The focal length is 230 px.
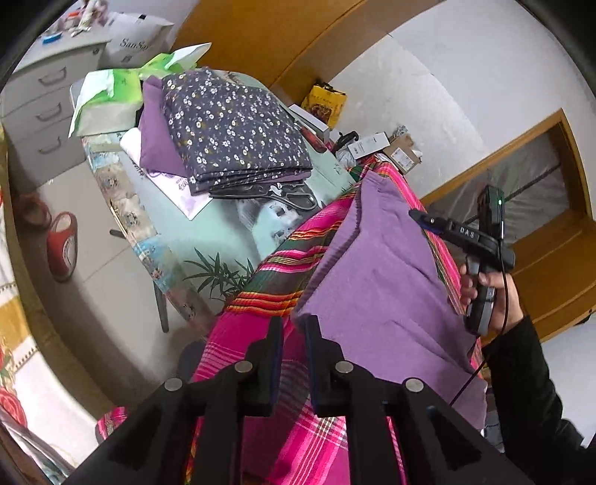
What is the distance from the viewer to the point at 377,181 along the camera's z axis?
1.046 feet

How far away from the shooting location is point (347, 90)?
1088mm

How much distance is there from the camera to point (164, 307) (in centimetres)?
65.9

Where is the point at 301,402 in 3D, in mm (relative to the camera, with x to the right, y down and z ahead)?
(3, 80, 113)

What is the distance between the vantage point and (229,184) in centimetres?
28.8

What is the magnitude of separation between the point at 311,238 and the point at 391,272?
0.116m

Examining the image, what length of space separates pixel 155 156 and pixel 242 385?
0.249 metres

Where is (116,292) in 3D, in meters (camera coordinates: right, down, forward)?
(-0.591, 0.101, 0.576)

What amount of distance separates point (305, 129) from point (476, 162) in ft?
3.868

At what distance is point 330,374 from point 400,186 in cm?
53.0

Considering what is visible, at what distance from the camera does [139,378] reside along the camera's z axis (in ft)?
1.708

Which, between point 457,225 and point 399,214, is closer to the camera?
point 457,225

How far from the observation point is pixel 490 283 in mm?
239

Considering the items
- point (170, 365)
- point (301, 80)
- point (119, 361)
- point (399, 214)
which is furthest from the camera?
point (301, 80)

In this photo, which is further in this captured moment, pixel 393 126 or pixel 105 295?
pixel 393 126

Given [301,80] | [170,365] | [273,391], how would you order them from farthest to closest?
[301,80], [170,365], [273,391]

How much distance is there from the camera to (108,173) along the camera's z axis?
0.621ft

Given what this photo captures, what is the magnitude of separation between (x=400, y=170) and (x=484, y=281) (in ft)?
3.593

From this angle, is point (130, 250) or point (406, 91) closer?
point (130, 250)

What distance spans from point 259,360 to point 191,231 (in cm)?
20.6

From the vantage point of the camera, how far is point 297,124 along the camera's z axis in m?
0.547

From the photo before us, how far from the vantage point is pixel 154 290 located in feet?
2.208

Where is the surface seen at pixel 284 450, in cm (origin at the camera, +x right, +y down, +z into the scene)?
(-0.6, 10.1, 9.2)
